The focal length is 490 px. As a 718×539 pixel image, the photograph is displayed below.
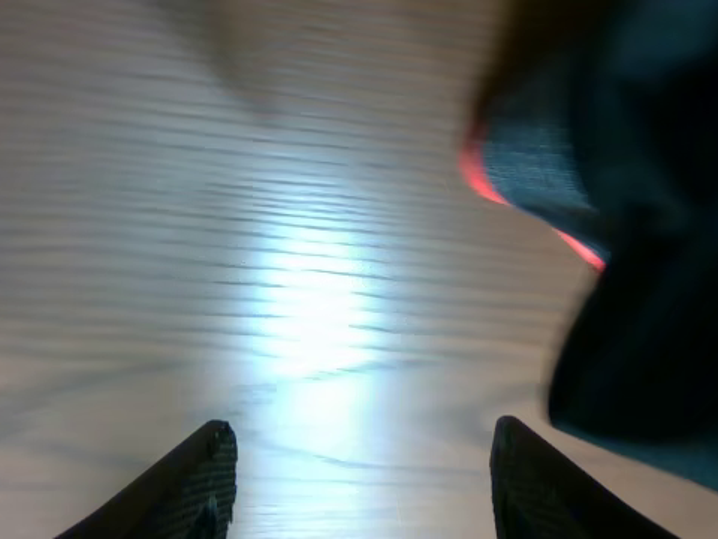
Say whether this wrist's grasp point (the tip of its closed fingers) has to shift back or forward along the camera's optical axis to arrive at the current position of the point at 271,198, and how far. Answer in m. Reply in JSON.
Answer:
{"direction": "forward", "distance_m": 0.062}

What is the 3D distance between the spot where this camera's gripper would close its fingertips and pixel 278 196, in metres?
0.088

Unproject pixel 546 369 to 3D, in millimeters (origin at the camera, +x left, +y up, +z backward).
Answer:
(-86, -46, -224)

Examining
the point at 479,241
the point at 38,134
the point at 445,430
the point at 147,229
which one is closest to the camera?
the point at 38,134

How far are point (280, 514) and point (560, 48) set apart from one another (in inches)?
9.60

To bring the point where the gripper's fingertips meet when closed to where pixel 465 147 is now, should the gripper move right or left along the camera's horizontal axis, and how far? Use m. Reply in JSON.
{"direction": "right", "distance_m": 0.037}

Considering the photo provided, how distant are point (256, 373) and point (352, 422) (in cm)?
5.4

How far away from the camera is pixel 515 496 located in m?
0.081

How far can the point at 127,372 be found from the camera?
0.186 m

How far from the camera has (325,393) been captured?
0.686ft

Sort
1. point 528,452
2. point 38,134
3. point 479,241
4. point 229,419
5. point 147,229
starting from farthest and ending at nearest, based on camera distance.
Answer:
point 229,419
point 479,241
point 147,229
point 38,134
point 528,452

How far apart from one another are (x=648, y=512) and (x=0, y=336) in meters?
0.371

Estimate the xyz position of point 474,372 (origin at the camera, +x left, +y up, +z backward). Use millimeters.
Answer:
(-51, -46, -217)

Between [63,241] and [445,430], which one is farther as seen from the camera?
[445,430]

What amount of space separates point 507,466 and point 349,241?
3.98 inches

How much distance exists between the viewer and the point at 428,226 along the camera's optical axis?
172 millimetres

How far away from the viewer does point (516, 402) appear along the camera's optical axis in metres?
0.233

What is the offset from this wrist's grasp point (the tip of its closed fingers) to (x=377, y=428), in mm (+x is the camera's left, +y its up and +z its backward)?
(-11, -41, -132)

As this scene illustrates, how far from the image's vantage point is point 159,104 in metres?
0.136

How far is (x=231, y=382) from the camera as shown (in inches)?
7.78

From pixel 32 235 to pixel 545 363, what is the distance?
20.7cm

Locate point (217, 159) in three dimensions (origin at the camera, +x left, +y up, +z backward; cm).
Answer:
(4.3, 3.4, -14.7)

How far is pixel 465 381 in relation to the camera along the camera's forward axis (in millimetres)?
219

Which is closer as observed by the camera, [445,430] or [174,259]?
[174,259]

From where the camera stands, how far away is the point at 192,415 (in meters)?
0.204

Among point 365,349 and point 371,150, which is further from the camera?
point 365,349

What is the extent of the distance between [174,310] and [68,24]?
0.094 meters
